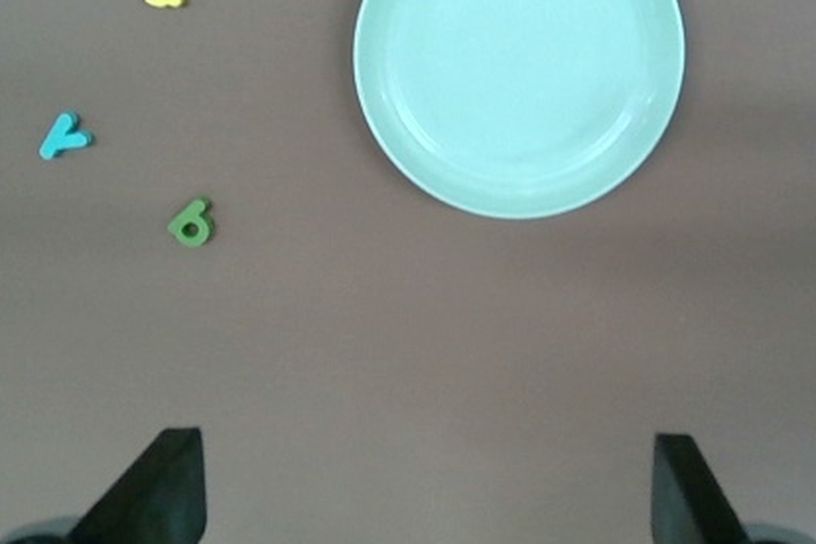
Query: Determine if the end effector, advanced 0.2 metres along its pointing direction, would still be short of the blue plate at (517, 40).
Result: Yes.
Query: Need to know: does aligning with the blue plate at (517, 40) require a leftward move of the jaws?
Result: No.
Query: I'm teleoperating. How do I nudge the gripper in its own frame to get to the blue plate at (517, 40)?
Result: Right by 0.033 metres; up by 0.105 metres; forward by 0.324 metres.
